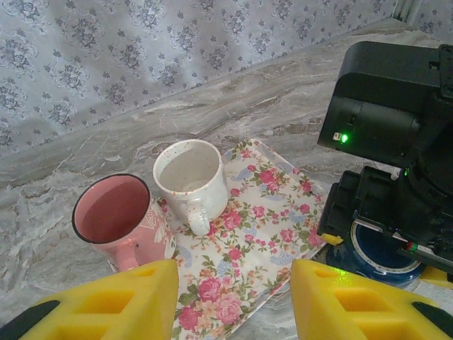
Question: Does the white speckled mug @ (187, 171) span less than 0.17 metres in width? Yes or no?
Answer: yes

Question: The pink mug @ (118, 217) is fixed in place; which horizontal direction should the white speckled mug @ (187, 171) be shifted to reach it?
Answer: left

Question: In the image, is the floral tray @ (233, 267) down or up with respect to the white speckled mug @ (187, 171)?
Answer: down

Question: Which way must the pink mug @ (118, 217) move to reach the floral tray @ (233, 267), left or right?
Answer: right

